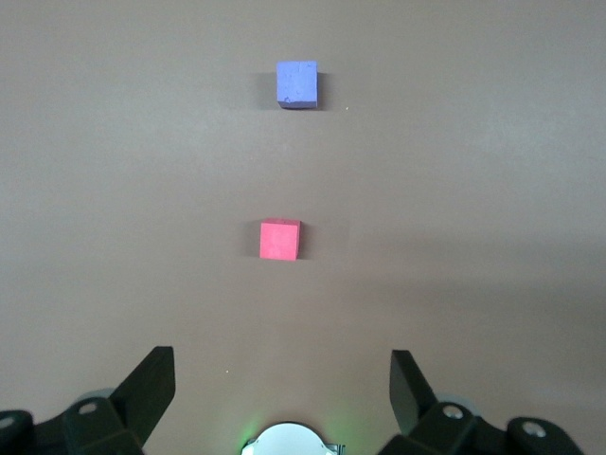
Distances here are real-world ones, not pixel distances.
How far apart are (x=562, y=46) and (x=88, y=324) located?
38.19 inches

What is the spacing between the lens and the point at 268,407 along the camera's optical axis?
71.5 cm

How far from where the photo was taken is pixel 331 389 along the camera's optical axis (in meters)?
0.70

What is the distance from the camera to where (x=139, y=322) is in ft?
2.29

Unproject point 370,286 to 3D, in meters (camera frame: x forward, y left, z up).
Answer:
(0.667, -0.118, -0.100)

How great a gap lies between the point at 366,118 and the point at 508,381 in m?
0.55

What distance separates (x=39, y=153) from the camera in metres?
0.65

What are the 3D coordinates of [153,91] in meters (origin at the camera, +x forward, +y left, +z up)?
(0.628, 0.262, 0.241)

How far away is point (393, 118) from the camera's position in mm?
619

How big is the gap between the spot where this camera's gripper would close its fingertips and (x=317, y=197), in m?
0.50

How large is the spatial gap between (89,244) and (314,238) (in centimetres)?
41.9

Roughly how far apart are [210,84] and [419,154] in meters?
0.38

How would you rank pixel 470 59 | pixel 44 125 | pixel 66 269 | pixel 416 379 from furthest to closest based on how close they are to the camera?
pixel 66 269 → pixel 44 125 → pixel 470 59 → pixel 416 379

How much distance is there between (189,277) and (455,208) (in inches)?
19.47

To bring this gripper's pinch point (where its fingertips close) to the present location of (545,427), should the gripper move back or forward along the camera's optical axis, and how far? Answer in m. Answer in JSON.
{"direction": "back", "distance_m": 0.069}

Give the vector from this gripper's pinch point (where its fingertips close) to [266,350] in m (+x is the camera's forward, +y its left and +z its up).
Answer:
(0.532, 0.065, -0.163)

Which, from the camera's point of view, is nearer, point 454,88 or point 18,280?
point 454,88

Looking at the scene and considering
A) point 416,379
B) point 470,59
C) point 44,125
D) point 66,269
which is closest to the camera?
point 416,379

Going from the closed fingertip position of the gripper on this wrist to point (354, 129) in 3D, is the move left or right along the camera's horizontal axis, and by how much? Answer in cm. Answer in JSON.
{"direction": "right", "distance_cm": 9.3}

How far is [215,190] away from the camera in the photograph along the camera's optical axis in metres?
0.65

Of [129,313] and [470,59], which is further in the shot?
[129,313]

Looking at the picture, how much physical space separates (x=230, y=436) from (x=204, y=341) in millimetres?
207

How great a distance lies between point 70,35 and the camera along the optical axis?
0.62 metres

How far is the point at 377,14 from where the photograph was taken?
0.59m

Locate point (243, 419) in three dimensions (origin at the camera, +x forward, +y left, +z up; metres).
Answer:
(0.722, 0.123, -0.372)

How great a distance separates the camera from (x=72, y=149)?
2.133ft
